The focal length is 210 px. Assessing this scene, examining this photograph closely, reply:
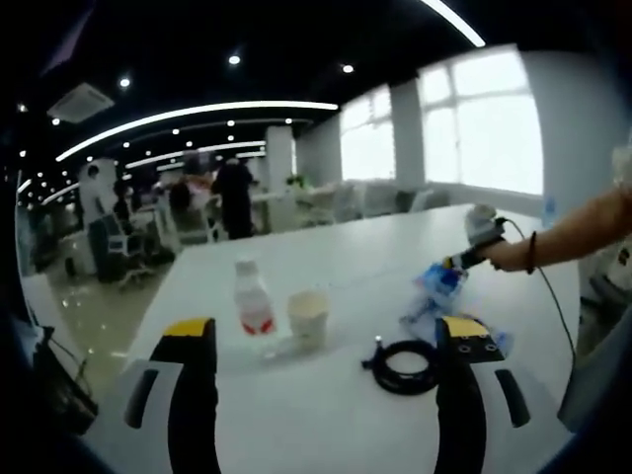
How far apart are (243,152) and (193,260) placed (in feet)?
18.862

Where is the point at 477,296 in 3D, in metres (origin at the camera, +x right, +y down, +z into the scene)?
(0.365, 0.156, 0.387)

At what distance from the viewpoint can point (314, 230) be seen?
3.503 ft

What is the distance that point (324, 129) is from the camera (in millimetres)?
5060

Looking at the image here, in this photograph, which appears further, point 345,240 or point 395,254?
point 345,240

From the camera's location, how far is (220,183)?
2270 millimetres

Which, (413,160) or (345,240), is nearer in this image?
(345,240)

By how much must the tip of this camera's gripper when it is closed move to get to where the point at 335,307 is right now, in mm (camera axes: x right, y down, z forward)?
(25, 113, 307)

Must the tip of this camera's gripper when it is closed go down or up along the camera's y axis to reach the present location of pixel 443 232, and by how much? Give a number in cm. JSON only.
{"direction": "up", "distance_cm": 4.7}

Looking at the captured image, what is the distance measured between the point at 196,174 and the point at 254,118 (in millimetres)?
2688

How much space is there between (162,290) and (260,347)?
0.409 meters

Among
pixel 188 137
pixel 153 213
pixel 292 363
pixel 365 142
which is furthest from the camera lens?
pixel 188 137

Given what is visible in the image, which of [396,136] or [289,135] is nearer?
[396,136]

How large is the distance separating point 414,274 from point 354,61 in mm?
3536

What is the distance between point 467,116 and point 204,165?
3.711 metres

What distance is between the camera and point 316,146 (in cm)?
559.6

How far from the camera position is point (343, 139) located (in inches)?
174.63

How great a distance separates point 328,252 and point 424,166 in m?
2.589

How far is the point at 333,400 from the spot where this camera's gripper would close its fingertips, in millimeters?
194

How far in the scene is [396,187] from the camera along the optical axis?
8.453 ft

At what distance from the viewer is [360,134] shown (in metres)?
3.835

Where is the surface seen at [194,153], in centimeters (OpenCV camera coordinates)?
(-192.1, -114.8, 249.2)

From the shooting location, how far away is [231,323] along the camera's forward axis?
0.374 m

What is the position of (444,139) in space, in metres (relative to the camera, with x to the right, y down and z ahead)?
(1.598, -1.225, 2.271)

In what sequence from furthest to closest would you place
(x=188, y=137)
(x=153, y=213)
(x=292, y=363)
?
1. (x=188, y=137)
2. (x=153, y=213)
3. (x=292, y=363)

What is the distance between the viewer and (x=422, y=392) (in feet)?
0.658

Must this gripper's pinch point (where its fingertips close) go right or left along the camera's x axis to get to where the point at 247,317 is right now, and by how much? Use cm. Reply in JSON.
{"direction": "left", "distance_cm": 10.4}
